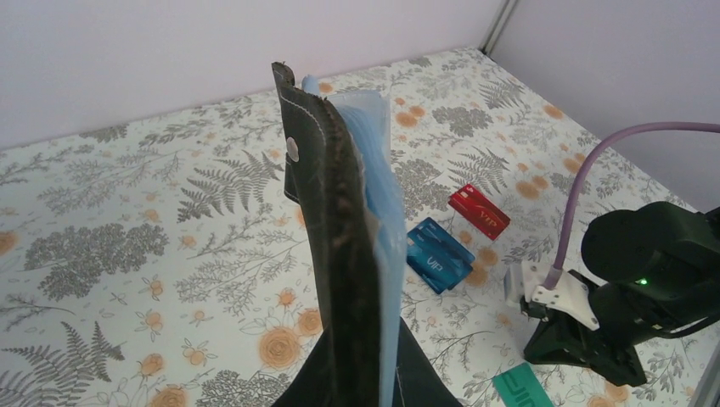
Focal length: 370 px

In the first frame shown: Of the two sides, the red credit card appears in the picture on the right.
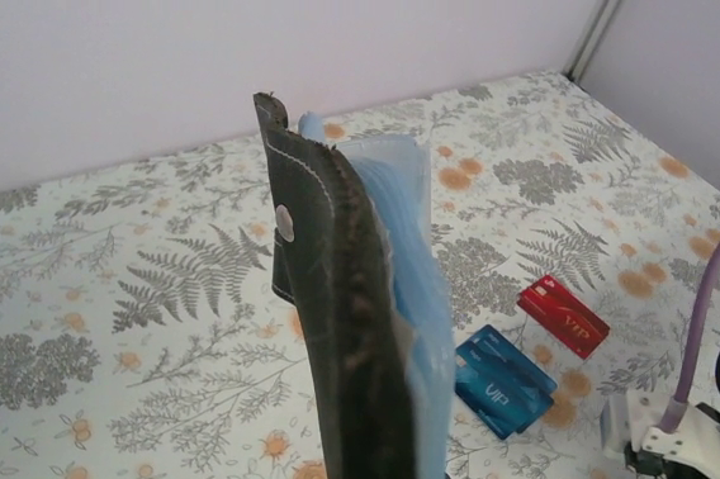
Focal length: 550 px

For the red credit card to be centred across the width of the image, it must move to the left.
